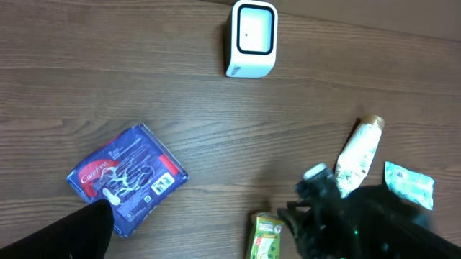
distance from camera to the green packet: 41 cm.
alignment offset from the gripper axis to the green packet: Right by 6 cm; down by 30 cm.
